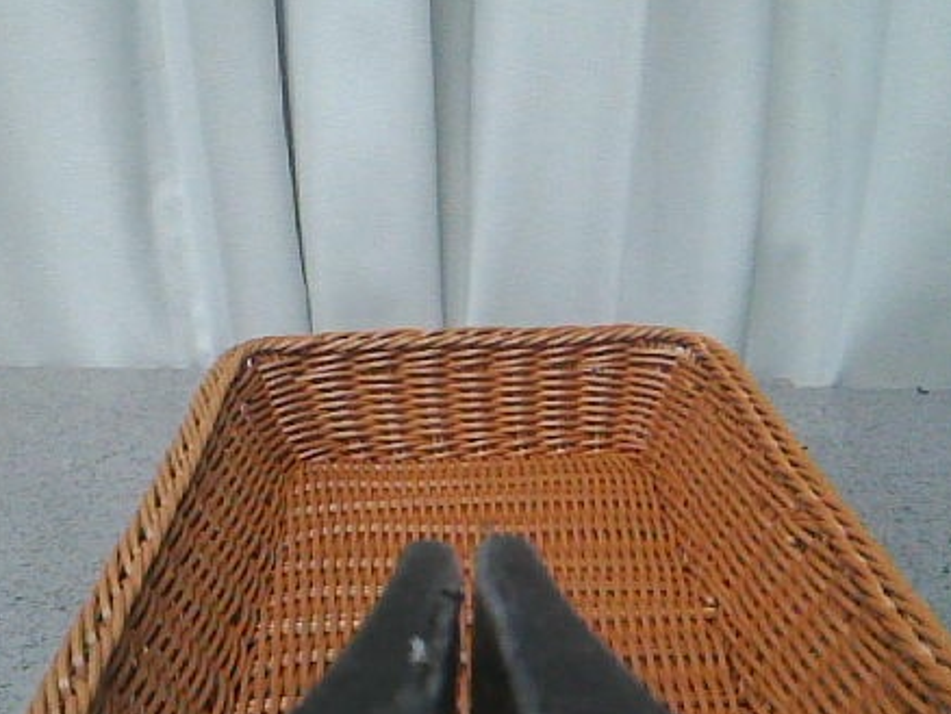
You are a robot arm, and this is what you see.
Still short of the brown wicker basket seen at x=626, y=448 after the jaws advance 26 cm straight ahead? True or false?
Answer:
true
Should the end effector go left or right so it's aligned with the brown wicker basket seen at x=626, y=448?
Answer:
Right for the brown wicker basket seen at x=626, y=448.
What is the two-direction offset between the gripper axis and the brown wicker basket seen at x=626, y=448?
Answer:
It's 8.6 cm to the right and 15.0 cm down.
